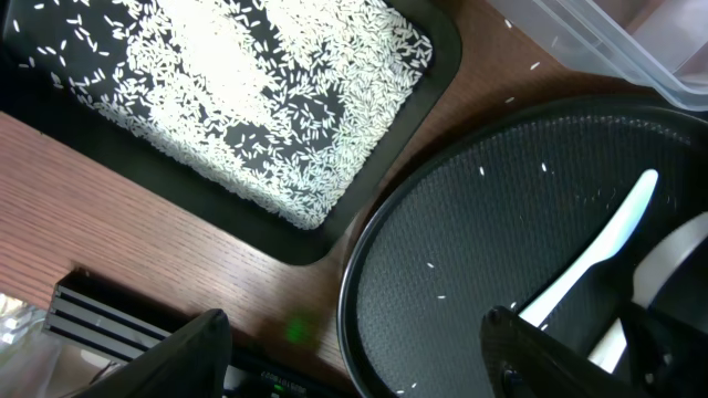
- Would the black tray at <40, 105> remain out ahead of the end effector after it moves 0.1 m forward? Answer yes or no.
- yes
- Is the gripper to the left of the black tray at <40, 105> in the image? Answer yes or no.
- no
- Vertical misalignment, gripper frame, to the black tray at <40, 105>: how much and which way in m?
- up 0.024 m
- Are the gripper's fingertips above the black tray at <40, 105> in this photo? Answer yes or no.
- no
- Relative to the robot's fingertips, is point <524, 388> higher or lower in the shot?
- lower
